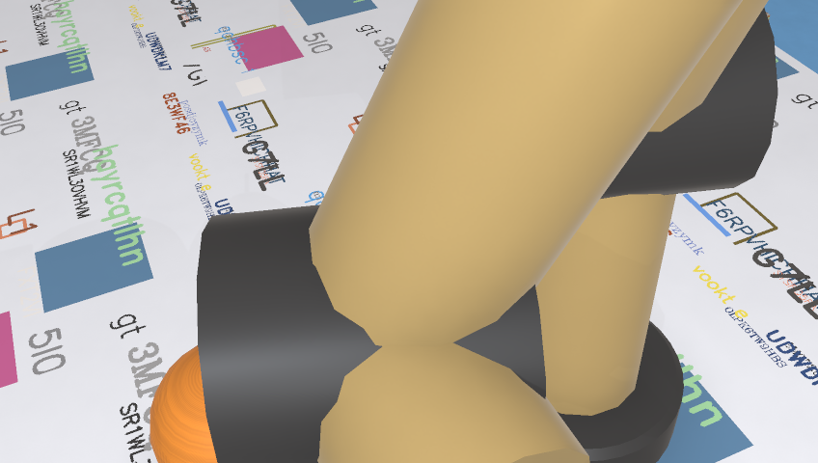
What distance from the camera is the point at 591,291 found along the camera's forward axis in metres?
0.358

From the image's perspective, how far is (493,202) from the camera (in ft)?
0.646

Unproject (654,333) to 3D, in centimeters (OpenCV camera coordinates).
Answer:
(12.8, 5.3, 45.2)

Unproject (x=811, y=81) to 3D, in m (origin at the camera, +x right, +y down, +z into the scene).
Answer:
(0.314, -0.117, 0.674)

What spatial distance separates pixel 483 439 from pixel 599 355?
19.1 centimetres

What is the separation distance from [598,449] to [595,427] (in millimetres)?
12

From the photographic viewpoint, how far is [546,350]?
0.394 meters

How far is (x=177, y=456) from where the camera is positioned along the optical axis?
386 mm

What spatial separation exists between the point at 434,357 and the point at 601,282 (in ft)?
0.493

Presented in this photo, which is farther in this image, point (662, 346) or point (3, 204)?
point (3, 204)

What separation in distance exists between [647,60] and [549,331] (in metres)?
0.223

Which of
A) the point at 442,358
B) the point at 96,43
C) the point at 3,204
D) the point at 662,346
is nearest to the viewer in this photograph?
the point at 442,358

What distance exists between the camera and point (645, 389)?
0.426 metres

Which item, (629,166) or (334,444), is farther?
(629,166)

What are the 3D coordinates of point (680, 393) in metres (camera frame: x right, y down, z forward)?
(0.134, 0.080, 0.427)

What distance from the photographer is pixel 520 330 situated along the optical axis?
0.746 ft

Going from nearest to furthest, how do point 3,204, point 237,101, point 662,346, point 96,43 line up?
point 662,346 → point 3,204 → point 237,101 → point 96,43

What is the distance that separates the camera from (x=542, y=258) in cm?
21.5

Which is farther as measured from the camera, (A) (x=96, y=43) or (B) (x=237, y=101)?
(A) (x=96, y=43)

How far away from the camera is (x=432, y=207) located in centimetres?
20.1

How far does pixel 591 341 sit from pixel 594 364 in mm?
16

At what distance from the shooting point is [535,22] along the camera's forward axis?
17.3 centimetres

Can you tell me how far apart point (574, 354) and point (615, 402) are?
48 millimetres
